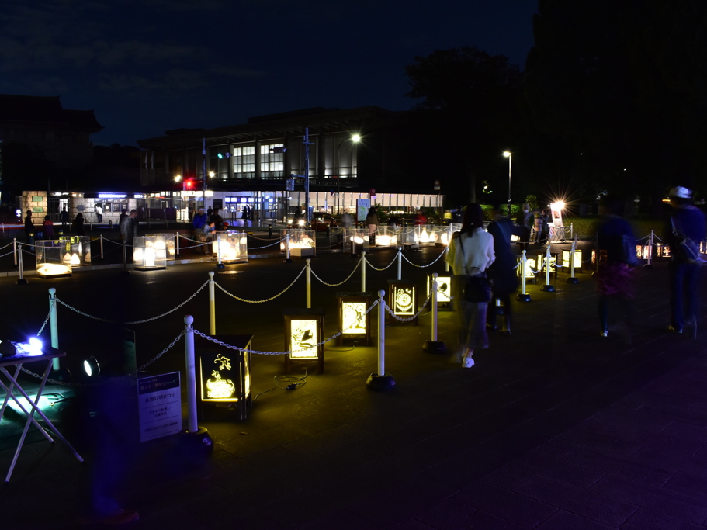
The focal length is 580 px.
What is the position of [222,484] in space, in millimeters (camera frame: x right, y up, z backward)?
(-922, -1544, -4066)

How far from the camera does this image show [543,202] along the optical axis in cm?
4449

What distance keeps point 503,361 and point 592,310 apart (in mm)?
4211

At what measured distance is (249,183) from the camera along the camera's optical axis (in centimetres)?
4807

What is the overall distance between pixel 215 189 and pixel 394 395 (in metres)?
40.9

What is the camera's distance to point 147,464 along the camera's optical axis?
14.5 feet

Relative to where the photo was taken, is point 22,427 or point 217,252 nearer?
point 22,427

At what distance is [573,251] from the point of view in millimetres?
14740

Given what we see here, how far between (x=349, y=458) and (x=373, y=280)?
10014 millimetres

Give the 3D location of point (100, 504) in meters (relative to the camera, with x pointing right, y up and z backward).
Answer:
(-1.63, -1.55, -3.74)

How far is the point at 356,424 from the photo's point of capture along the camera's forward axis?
5152 mm

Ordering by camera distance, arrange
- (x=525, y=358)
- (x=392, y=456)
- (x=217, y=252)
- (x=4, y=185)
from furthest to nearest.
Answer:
(x=4, y=185)
(x=217, y=252)
(x=525, y=358)
(x=392, y=456)

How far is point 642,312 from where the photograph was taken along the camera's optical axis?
10.3m

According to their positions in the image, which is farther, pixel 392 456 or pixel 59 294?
pixel 59 294

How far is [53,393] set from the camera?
611cm

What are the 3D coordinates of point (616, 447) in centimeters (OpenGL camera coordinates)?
(213, -147, -465)

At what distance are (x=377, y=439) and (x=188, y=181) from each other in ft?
123

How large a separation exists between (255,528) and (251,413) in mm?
2011

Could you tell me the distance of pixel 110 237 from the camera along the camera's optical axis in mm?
29076

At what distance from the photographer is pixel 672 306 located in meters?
8.57

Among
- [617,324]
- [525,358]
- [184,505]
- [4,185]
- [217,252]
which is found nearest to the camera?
[184,505]

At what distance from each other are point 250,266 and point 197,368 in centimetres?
1258

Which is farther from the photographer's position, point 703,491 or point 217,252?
point 217,252
